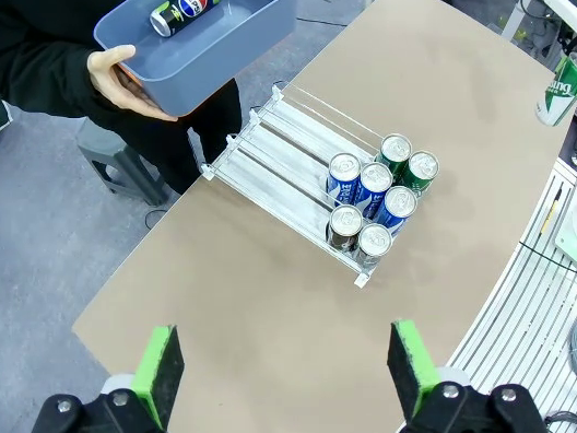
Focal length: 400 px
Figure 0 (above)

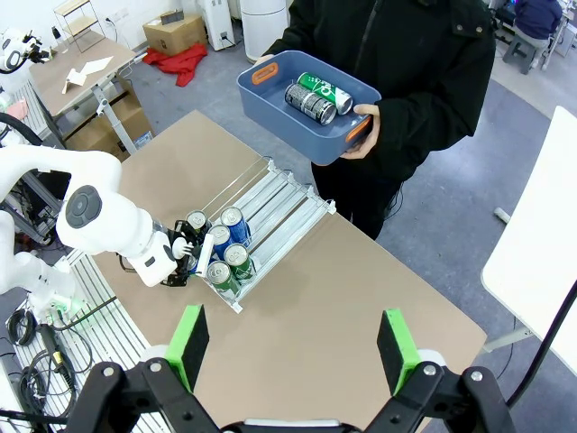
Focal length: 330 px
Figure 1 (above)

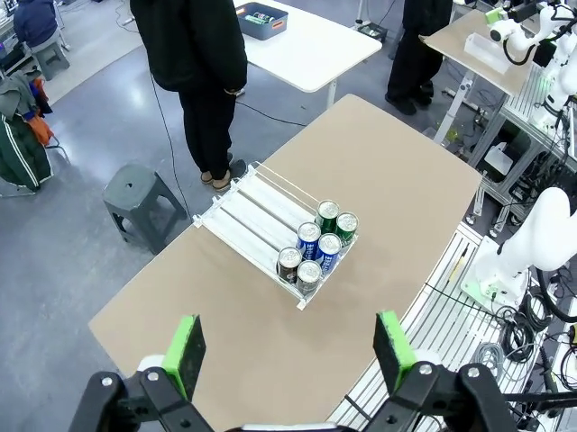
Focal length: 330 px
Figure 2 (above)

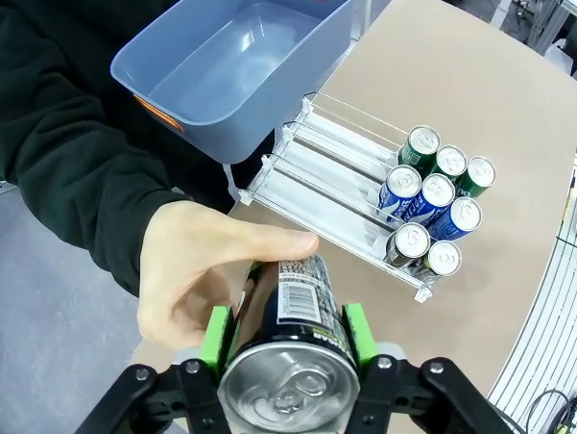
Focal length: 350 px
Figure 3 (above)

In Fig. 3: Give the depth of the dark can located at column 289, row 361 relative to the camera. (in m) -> 0.104 m.
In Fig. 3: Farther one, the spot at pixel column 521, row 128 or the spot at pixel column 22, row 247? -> The spot at pixel column 22, row 247.
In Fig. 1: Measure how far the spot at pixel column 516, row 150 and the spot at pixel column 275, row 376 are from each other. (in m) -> 2.484 m.
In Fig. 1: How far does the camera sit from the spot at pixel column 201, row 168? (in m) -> 0.978 m.
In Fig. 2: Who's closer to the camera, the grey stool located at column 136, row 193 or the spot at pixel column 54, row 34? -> The grey stool located at column 136, row 193.
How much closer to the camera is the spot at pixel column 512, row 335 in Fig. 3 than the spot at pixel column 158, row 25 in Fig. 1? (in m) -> 2.072 m.
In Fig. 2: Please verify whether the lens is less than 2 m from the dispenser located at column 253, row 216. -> Yes.
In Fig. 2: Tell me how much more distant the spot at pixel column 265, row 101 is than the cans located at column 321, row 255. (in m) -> 1.696 m.
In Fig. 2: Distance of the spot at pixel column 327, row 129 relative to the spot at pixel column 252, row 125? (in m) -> 1.340 m.
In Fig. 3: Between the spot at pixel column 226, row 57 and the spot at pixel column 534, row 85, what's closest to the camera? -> The spot at pixel column 226, row 57.
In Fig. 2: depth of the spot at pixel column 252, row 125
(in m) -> 2.295 m.
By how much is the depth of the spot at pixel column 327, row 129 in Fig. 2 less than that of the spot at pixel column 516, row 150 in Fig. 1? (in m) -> 0.999 m.
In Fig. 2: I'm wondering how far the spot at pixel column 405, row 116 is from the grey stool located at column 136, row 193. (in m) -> 2.055 m.
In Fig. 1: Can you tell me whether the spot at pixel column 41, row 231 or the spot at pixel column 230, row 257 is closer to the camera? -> The spot at pixel column 230, row 257.
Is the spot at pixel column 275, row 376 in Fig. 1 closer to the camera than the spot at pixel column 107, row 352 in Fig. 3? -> Yes.
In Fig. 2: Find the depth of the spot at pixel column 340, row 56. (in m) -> 1.321 m.
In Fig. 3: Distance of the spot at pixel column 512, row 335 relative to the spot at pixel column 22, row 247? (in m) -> 2.320 m.
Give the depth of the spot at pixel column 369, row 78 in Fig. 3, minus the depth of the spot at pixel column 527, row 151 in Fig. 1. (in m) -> -1.361 m.
